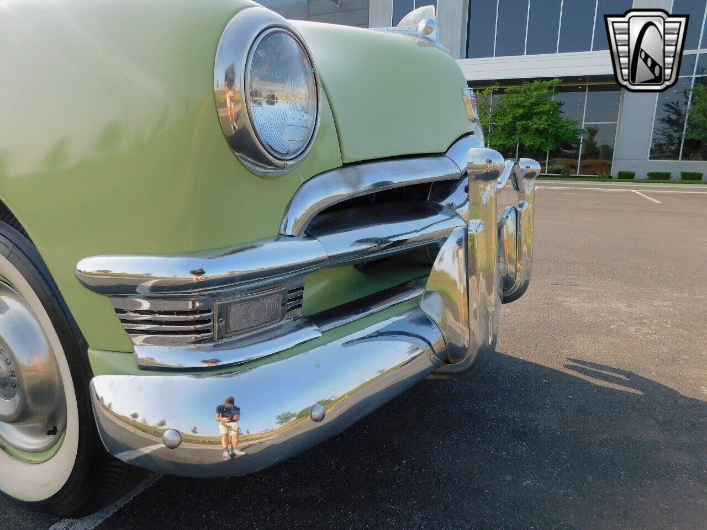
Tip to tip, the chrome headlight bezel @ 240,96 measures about 22.0 centimeters.
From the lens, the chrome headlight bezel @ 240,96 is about 91.6 centimeters away.
